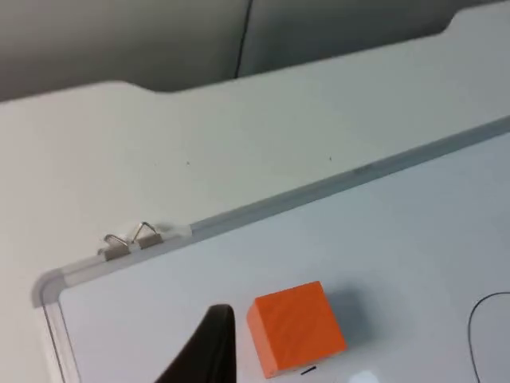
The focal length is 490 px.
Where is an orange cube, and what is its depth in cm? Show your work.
Location: (295, 329)
Edges: (282, 290), (306, 364)
Apparent size = √((306 - 282)² + (364 - 290)²) = 78 px
Physical size ≈ 4.9 cm
Depth = focal length × physical size / apparent size = 490 × 4.9 / 78 = 30.8 cm
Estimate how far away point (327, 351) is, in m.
0.318
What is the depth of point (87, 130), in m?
0.444
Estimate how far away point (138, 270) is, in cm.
38.1
